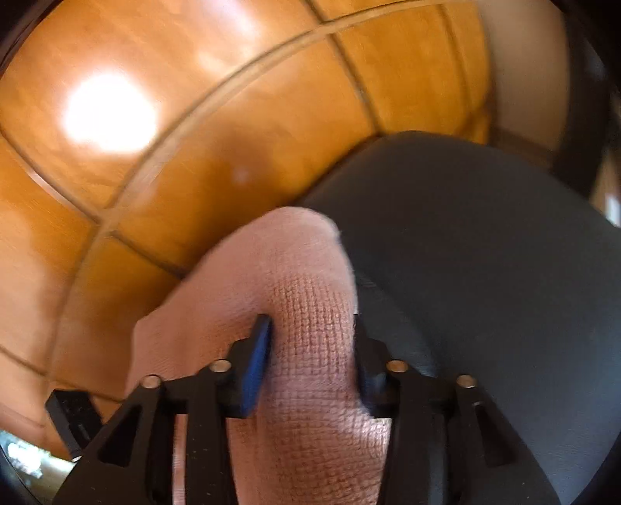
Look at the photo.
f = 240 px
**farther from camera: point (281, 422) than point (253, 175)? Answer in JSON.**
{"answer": false}

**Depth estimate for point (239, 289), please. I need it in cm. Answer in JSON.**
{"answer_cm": 13.4}

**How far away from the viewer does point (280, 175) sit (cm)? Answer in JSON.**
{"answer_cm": 32.1}

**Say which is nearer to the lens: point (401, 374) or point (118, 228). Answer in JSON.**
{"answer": "point (401, 374)"}

